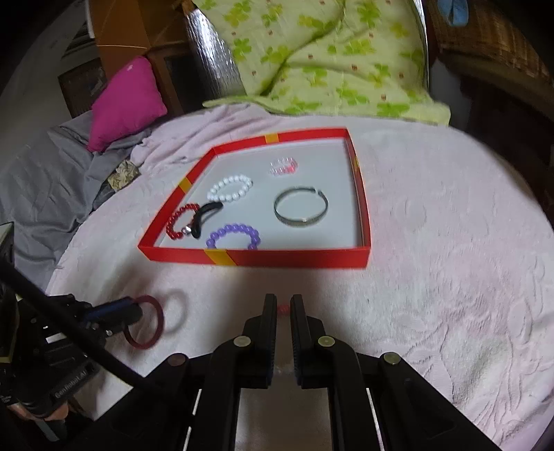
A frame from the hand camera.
(1) Say the depth of pixel (450, 270). Give it in inches.
Solution: 6.3
(2) depth from camera for pixel (172, 271)
Give it in inches.
Solution: 9.1
(3) What distance is pixel (170, 115) from the camera at? Give it in inches.
Solution: 27.4
(4) I need to know if pixel (141, 225) is closer than 20 inches to the camera. Return a boolean.
Solution: true
(5) Of the two, pixel (283, 270) and pixel (376, 93), which one is farther back?
Solution: pixel (376, 93)
(6) Can you tell how far pixel (260, 300) is from the camera? Give it in inches.
Solution: 7.2
